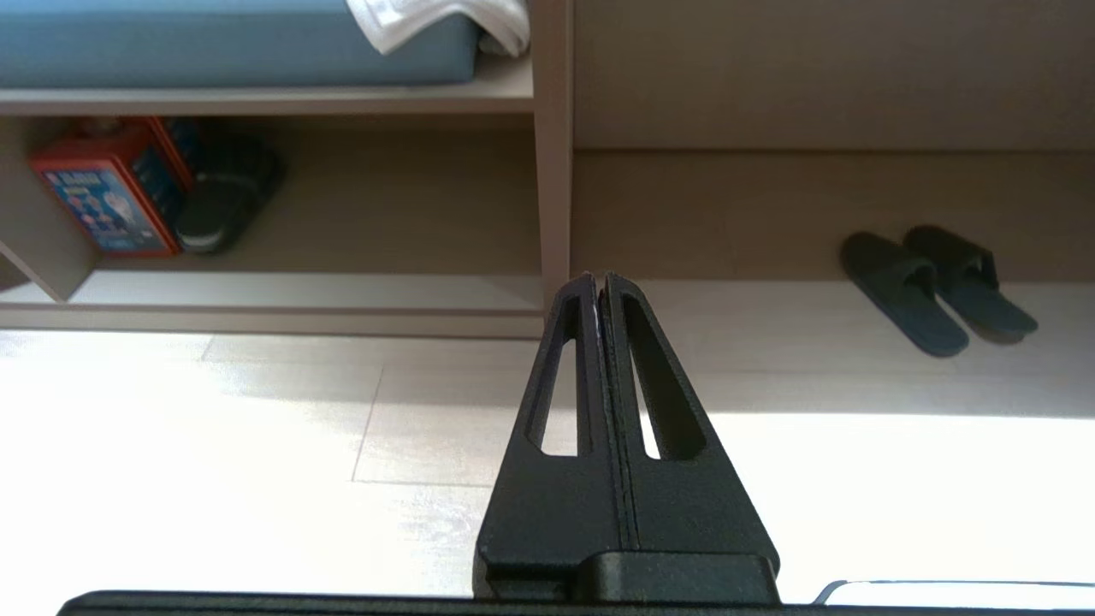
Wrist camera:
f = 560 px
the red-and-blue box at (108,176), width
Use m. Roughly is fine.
I'd say 0.17 m.
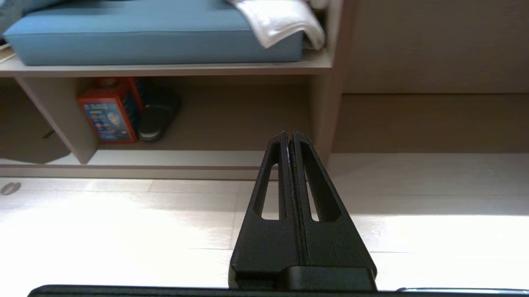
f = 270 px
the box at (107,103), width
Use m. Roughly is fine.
I'd say 0.16 m.
